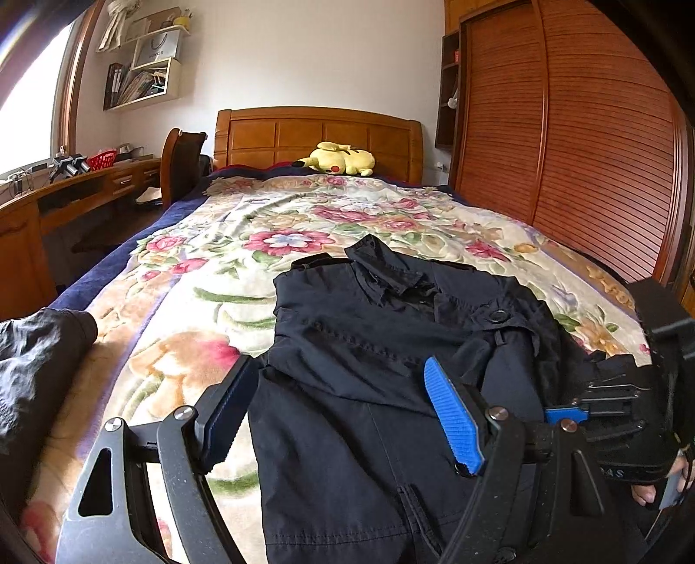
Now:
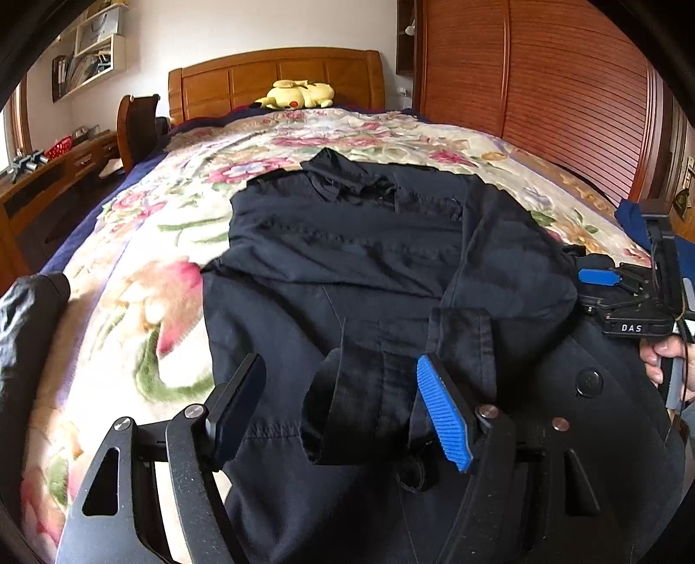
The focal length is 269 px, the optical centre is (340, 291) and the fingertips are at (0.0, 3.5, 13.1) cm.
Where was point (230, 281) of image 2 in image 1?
[278, 387]
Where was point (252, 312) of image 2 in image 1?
[299, 423]
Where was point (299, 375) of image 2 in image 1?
[346, 492]
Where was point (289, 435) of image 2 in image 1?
[334, 543]
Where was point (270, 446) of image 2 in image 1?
[318, 552]
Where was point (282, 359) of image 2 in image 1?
[329, 473]
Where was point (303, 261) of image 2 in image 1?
[351, 377]
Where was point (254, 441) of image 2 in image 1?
[303, 547]
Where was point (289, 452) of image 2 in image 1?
[335, 558]
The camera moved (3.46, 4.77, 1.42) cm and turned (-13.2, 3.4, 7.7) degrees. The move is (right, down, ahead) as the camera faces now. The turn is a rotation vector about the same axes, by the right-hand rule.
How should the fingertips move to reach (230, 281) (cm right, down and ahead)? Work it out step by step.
In image 1: (278, 387)
Lens distortion: too large to triangulate
Depth: about 21.6 cm
Right of the camera: about -9.5 cm
Down from the camera: about -0.9 cm
From the fingertips = (right, down, depth) - fingertips = (-9.5, -0.9, 21.6) - (0.0, 3.5, 13.1) = (-9.5, -4.4, 8.5) cm
Would closing now pinch that exact spot? no
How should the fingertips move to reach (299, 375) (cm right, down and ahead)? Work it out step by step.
In image 1: (346, 492)
Lens distortion: too large to triangulate
Depth: about 15.5 cm
Right of the camera: about -2.5 cm
Down from the camera: about 5.1 cm
From the fingertips = (right, down, depth) - fingertips = (-2.5, 5.1, 15.5) - (0.0, 3.5, 13.1) = (-2.5, 1.6, 2.4) cm
Would closing now pinch that exact spot? no
